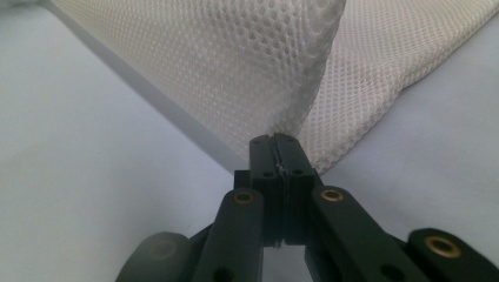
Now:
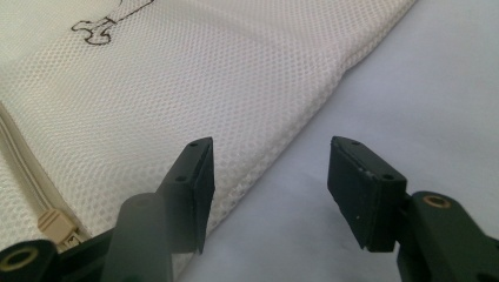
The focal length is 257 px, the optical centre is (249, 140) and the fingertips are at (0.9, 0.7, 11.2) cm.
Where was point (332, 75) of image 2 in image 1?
[390, 93]
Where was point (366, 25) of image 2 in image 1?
[428, 46]
